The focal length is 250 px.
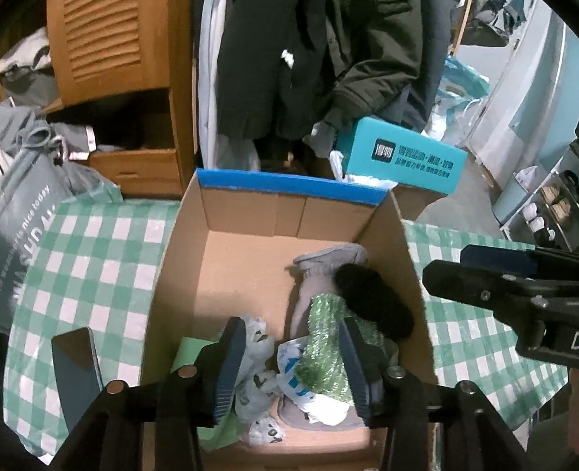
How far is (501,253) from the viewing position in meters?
0.125

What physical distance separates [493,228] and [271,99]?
4.463ft

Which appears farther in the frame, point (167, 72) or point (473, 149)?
point (473, 149)

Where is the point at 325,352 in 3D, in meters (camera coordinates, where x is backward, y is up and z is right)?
(-0.185, -0.093, 0.029)

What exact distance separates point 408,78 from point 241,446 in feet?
2.156

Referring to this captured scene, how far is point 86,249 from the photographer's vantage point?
29.8cm

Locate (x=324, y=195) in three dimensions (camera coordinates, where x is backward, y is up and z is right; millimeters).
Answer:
(-286, 46, 40)

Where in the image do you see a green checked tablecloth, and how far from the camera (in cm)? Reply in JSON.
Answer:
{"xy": [86, 243], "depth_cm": 30.1}

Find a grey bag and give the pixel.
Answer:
(20, 227)

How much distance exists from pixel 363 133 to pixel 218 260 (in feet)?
1.297

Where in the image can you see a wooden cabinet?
(119,62)

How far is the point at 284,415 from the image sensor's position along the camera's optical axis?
20.5cm

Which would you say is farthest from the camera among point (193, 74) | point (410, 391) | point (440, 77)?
point (193, 74)

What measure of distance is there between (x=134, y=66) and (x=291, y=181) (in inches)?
21.73

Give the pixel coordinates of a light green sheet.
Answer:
(193, 351)

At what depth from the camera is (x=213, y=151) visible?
0.638 m

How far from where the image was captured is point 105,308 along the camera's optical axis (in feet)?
0.866

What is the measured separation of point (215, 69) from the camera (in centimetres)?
45.5

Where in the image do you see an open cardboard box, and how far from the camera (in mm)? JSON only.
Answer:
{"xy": [185, 243], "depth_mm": 247}

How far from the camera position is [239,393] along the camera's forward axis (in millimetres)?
198

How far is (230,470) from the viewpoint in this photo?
0.155 meters

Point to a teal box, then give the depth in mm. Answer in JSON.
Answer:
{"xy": [403, 157], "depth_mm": 530}

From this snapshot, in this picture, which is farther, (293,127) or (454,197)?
(454,197)
